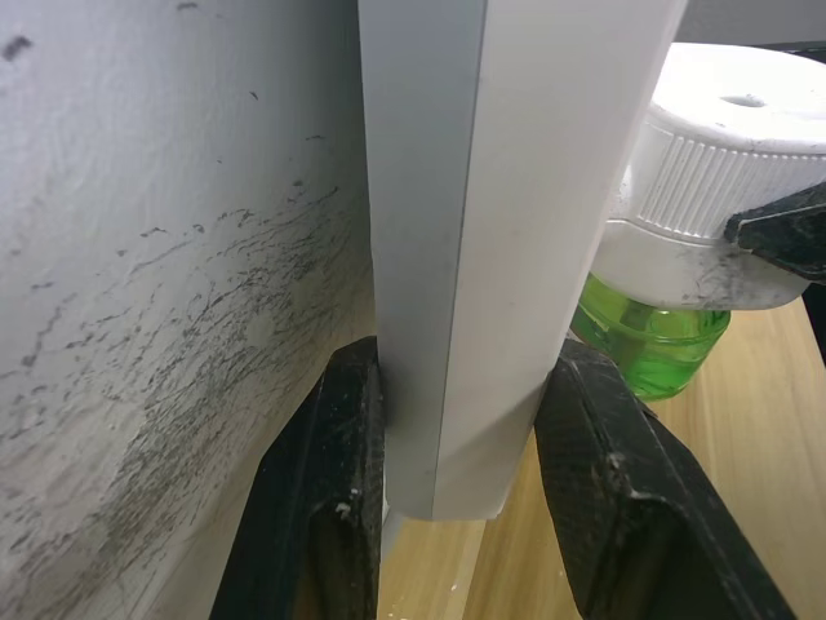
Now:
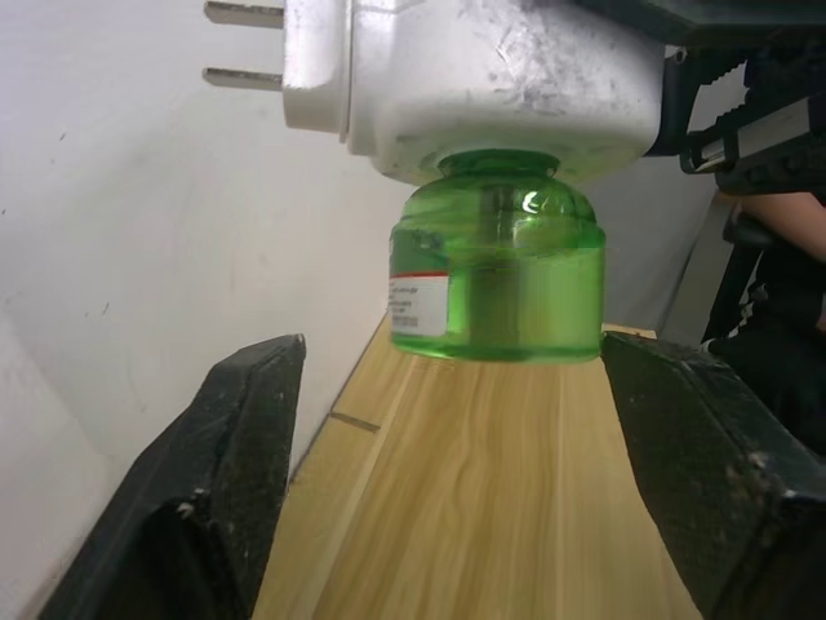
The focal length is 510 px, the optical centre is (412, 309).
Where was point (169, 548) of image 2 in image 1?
on the gripper
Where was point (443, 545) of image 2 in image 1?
hidden
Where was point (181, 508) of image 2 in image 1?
on the gripper
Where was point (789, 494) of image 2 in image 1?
on the gripper
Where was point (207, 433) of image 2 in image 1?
on the gripper
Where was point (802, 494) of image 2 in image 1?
on the gripper
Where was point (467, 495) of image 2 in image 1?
hidden
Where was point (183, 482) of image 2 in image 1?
on the gripper
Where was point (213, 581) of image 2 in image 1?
on the gripper
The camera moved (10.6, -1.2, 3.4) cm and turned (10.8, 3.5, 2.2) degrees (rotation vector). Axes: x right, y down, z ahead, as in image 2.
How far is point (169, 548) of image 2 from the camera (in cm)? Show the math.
In image 1: it moves with the camera, so can't triangulate
Depth ≈ 5.7 cm
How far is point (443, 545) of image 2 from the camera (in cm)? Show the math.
In image 1: hidden, so can't triangulate
Depth ≈ 33.8 cm
